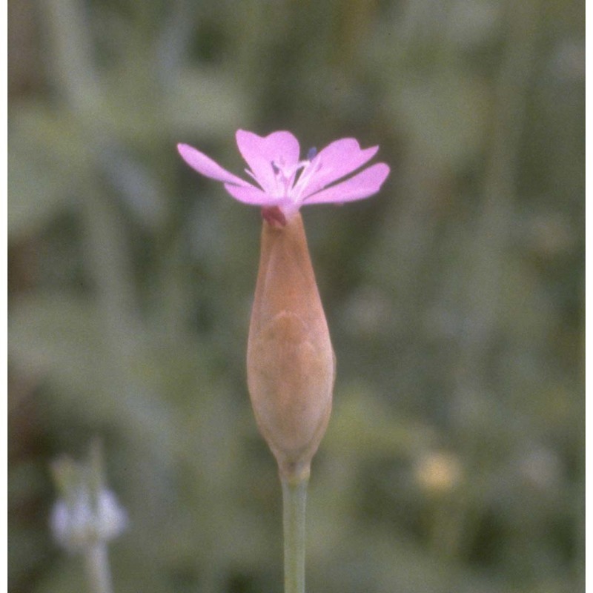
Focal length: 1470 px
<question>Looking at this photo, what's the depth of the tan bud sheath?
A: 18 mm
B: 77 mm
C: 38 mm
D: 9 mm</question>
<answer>B</answer>
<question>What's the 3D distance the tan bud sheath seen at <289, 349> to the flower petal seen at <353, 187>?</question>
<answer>9 mm</answer>
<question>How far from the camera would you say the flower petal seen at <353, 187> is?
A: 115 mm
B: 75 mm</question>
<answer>B</answer>
